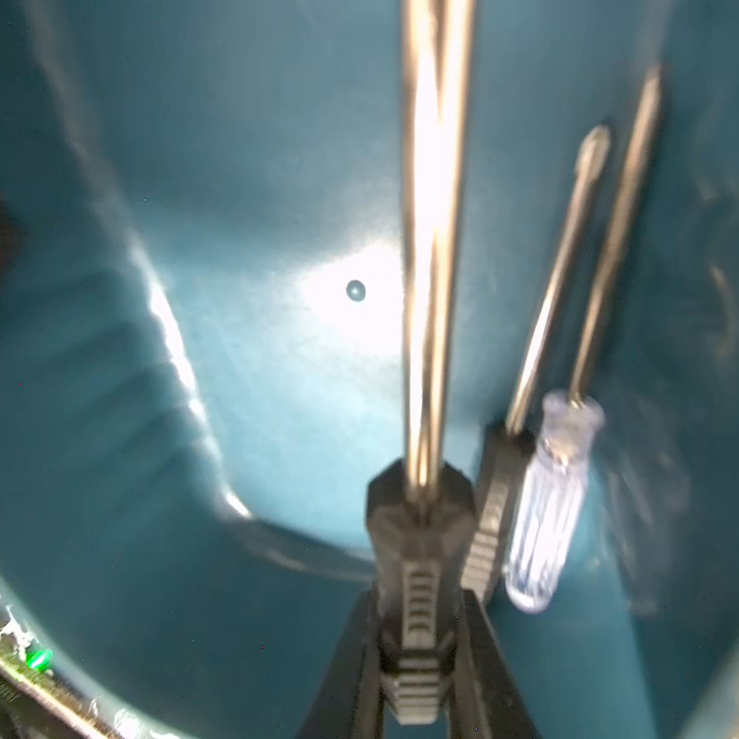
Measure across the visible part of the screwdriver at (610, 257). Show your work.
Real size ≈ 14.3 cm
Edge pixels: (524, 610), (657, 66)
Size in pixels = √((657 - 524)² + (610 - 66)²) = 560 px
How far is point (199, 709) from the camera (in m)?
0.126
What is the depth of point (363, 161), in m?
0.097
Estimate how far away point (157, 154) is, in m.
0.101
